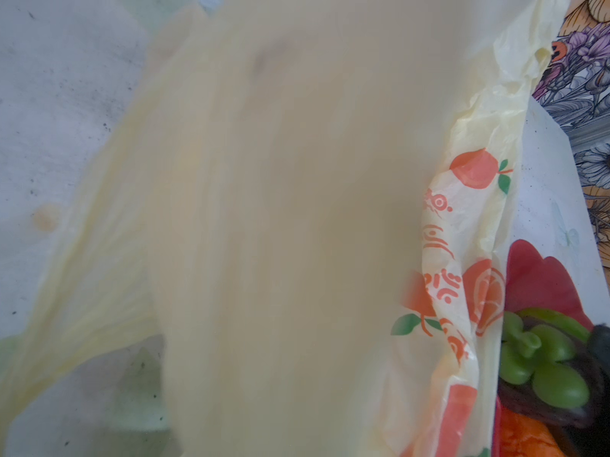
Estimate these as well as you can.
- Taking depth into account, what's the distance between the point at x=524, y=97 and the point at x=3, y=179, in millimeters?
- 279 millimeters
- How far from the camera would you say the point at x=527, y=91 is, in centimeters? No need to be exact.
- 17 centimeters
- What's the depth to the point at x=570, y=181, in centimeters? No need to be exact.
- 58 centimeters
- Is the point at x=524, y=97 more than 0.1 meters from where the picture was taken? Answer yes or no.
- Yes
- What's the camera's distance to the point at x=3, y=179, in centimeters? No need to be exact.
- 10 centimeters
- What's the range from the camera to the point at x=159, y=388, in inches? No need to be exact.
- 5 inches
